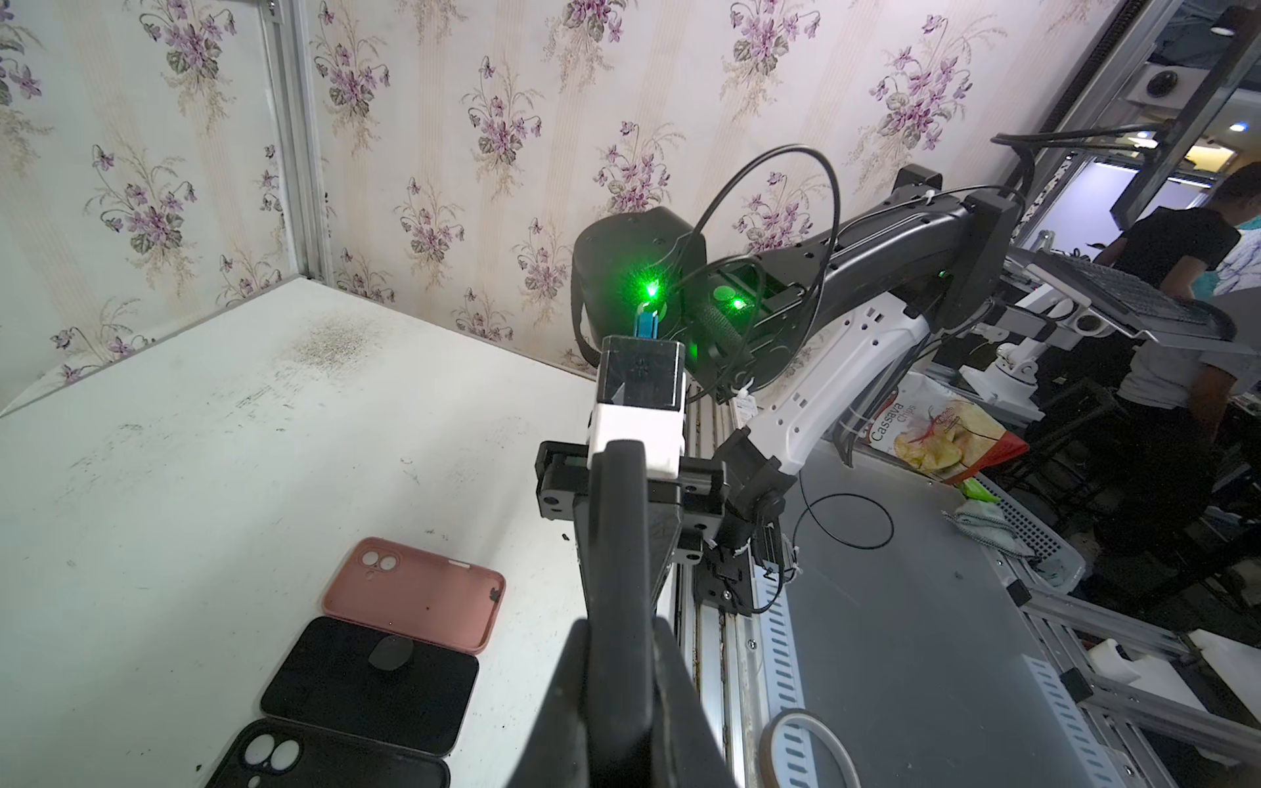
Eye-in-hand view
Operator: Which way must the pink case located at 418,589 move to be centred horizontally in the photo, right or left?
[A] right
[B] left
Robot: A
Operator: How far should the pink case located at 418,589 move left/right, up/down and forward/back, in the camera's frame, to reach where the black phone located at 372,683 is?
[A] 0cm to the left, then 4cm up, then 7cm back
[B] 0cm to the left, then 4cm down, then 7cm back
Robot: B
